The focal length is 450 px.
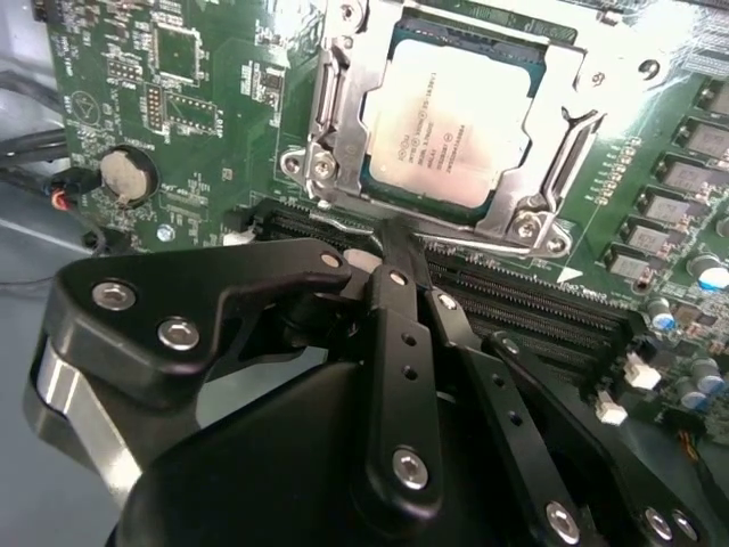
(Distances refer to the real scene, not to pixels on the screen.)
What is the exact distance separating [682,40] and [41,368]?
160 mm

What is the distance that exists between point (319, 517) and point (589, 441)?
0.212 ft

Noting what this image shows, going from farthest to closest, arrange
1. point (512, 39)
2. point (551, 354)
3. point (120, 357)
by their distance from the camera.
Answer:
point (551, 354)
point (512, 39)
point (120, 357)

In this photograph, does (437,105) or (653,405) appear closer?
(437,105)

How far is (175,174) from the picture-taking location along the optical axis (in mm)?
177

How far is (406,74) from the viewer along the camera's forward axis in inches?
5.10

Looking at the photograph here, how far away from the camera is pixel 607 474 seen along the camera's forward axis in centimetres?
8.8

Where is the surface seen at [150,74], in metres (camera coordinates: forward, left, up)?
(0.158, 0.075, 0.069)

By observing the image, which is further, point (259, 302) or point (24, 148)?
point (24, 148)

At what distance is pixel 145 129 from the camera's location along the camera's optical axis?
6.68 inches

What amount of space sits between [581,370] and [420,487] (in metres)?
0.13

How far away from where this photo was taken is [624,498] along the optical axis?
0.270 ft

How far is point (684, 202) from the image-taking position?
0.424ft

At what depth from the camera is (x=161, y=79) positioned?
158 millimetres

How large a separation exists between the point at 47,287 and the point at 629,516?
204mm

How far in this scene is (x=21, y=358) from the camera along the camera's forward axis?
151 mm

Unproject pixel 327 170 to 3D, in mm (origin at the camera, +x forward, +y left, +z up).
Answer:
(153, 12, 34)

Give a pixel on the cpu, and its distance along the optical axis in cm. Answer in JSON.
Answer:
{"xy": [449, 125], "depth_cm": 13.3}
